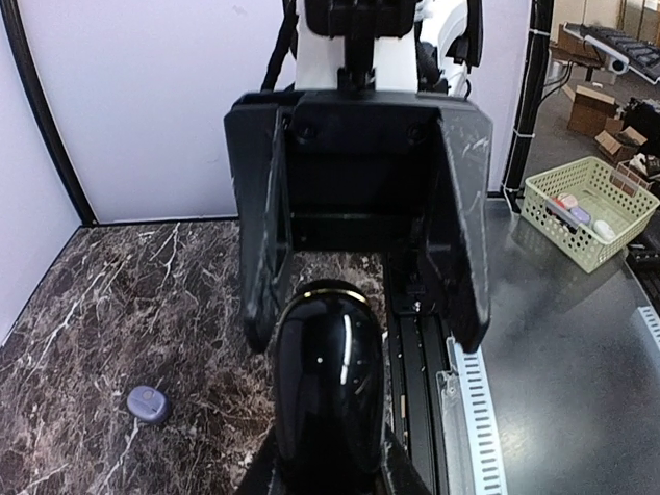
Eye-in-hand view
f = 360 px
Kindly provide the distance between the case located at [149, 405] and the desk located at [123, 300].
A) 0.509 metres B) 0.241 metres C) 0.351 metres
B
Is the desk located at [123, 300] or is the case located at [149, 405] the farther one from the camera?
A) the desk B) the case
A
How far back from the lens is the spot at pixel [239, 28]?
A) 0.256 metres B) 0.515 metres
B
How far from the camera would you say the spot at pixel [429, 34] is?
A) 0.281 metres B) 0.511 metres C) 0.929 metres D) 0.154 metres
A
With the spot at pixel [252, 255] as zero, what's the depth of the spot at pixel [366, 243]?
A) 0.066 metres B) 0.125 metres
A
